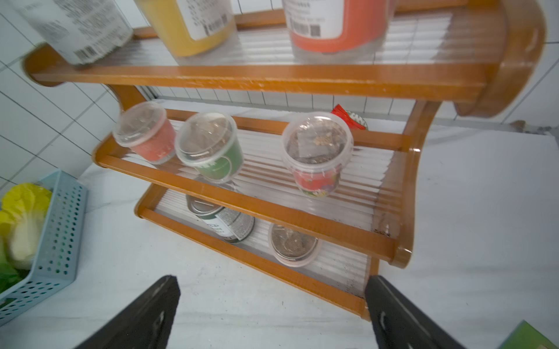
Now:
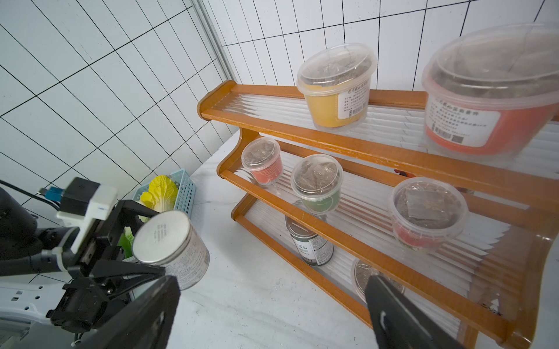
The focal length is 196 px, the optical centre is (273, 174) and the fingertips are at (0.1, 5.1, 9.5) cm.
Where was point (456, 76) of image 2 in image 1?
out of view
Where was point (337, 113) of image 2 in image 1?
[186, 30]
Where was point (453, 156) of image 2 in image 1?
[318, 61]
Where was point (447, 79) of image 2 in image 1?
out of view
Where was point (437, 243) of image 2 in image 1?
[330, 179]
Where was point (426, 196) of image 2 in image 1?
[316, 132]
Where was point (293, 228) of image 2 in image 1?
[197, 207]
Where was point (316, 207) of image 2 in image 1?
[213, 174]
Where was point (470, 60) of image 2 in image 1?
out of view
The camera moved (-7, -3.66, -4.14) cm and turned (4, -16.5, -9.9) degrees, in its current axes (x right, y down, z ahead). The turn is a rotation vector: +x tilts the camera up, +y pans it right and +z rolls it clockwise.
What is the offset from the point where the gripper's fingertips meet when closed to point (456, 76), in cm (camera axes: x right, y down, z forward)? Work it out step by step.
Same point in image 1: out of view, so can't triangulate
Depth ≈ 12.6 cm
Right of the camera ≈ 11.9 cm
Down from the camera ≈ -5.9 cm
From the fingertips = (right, down, depth) - fingertips = (11.9, -5.9, 12.6) - (0.1, 5.1, 9.5) = (11.8, -11.0, 3.1) cm
If I closed now, would that point be between the fingertips? no
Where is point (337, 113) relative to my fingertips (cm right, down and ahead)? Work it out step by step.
Same point in image 1: (186, 30)
Lens distortion: small
Corrected for the turn = (186, 30) rotated by (-4, 16.5, 9.9) degrees = (271, 51)
Disparity in x = 271 - 337 = -66 px
Pixels from centre = 271 - 273 = -2 px
Depth = (focal length * move right - pixels from centre * move ahead) / disparity = (196 * (-7) - (-2) * (-4.14)) / (-66) = (-1372 - 8.28) / (-66) = -1380.28 / (-66) = 20.9 cm
Right of the camera ≈ 6.8 cm
Down from the camera ≈ -6.1 cm
From the fingertips = (right, down, depth) - fingertips = (6.8, -6.1, 20.9) - (0.1, 5.1, 9.5) = (6.7, -11.2, 11.4) cm
If I closed now, would that point be between the fingertips? no
